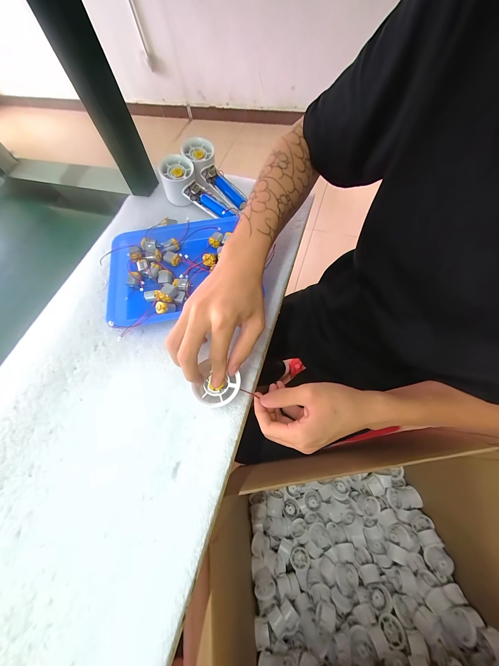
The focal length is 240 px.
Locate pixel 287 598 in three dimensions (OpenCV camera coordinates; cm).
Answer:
(10.6, 74.3, 66.3)

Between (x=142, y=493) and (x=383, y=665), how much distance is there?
0.801 m

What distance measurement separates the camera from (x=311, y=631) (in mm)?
613

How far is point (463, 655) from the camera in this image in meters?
0.533

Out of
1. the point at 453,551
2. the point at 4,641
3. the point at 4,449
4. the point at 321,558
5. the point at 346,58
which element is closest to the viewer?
the point at 4,641

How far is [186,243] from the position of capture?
1.322 feet

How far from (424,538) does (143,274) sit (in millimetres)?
964

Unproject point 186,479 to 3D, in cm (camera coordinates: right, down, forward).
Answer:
(-7.0, 16.3, 26.3)

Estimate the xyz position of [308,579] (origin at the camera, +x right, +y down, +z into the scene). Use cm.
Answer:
(17.6, 73.9, 70.8)

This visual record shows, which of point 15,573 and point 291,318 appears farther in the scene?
point 291,318

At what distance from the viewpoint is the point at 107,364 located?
318 mm

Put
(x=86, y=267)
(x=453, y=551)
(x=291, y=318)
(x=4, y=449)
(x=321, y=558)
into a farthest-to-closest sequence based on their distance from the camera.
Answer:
(x=321, y=558), (x=453, y=551), (x=291, y=318), (x=86, y=267), (x=4, y=449)

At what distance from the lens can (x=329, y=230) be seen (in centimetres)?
132.1

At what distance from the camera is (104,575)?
23.3cm

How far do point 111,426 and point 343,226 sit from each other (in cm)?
144.0

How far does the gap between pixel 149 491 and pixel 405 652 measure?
804 millimetres

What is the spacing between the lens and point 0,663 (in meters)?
0.209

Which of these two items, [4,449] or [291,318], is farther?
[291,318]

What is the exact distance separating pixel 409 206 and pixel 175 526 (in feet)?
1.439

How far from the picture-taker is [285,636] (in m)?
0.638

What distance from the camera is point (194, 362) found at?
241mm

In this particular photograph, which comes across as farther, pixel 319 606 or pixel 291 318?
pixel 319 606

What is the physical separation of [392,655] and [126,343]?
93.2 cm
